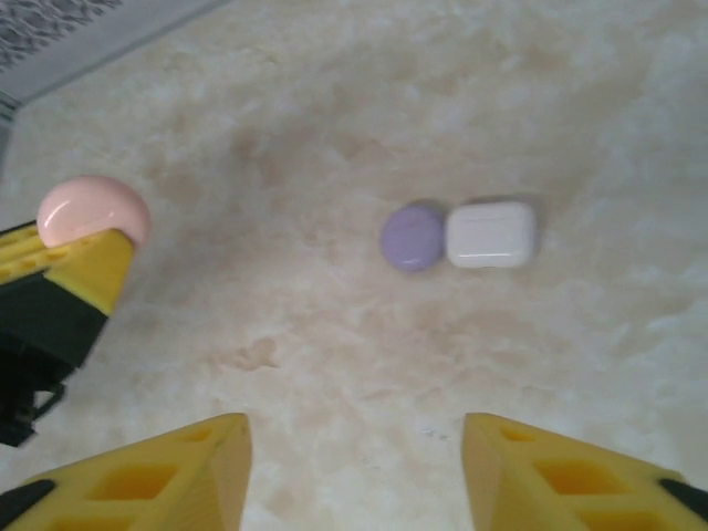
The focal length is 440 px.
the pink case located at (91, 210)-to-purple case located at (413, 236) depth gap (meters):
0.11
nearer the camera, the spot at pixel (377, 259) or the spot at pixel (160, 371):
spot at pixel (377, 259)
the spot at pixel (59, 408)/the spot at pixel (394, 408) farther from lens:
spot at pixel (59, 408)
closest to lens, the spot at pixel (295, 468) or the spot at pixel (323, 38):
spot at pixel (295, 468)
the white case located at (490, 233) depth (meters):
0.29
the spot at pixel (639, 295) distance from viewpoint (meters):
0.26
